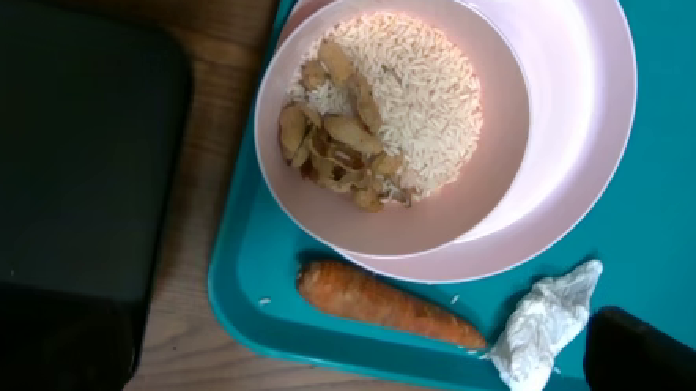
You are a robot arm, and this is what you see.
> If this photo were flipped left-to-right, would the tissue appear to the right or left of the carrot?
Left.
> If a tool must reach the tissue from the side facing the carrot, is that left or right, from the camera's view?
Left.
